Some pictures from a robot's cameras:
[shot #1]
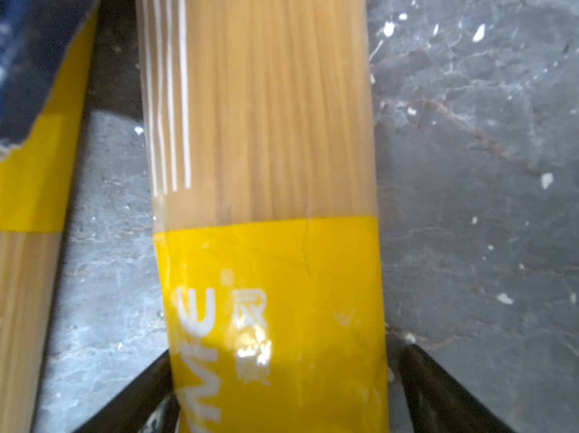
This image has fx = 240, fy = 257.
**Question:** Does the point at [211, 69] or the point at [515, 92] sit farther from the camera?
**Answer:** The point at [515, 92].

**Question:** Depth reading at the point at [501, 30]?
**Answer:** 9.7 cm.

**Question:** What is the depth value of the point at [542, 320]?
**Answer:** 9.4 cm.

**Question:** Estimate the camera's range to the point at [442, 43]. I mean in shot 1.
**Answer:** 9.8 cm.

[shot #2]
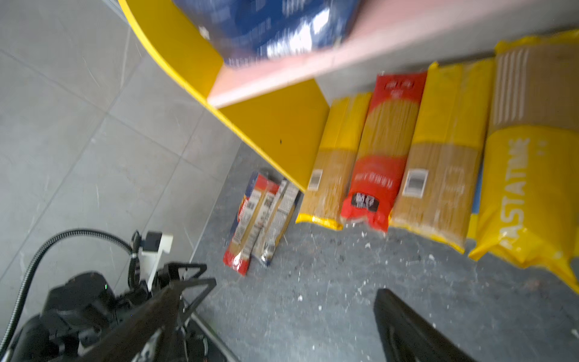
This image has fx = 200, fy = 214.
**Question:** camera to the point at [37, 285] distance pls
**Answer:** 55.2 cm.

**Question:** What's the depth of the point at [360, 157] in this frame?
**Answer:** 34.0 cm.

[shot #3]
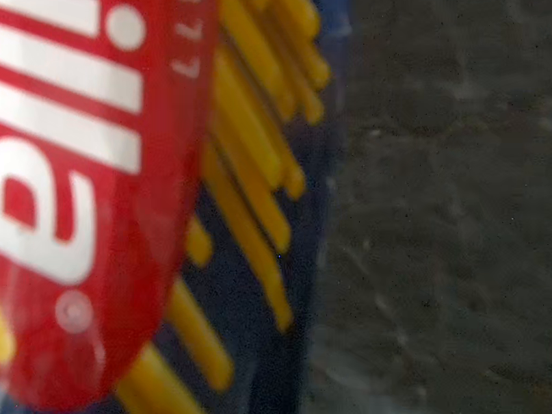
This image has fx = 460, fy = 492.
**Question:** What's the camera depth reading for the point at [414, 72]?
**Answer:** 10.2 cm.

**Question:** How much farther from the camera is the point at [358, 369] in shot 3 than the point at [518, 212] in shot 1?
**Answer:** 3.4 cm.

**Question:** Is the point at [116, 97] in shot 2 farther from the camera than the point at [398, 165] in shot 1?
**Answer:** Yes.

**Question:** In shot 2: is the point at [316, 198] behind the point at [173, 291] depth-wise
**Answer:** Yes.

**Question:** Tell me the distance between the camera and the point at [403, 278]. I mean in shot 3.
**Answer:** 11.7 cm.

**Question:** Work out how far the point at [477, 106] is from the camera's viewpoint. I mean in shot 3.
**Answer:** 10.0 cm.

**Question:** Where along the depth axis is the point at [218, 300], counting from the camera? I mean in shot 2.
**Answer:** 62.6 cm.

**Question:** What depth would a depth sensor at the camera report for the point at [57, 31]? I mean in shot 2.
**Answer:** 53.7 cm.

